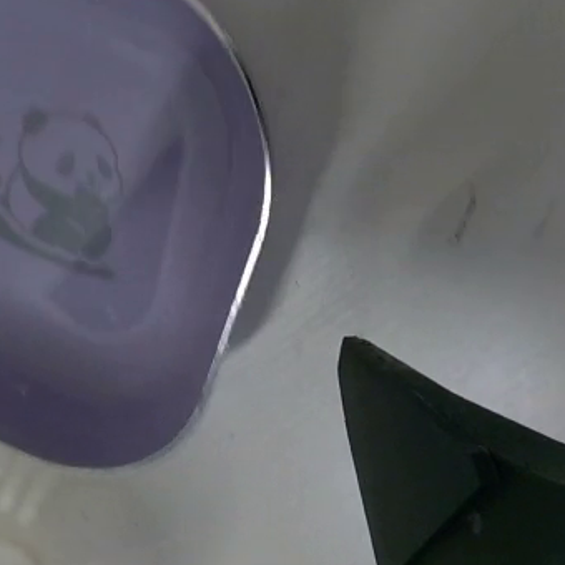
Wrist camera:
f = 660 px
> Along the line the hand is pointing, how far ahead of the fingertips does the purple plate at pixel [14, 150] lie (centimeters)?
7.0 centimetres
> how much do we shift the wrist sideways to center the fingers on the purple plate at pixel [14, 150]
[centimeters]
left: 4.6 centimetres
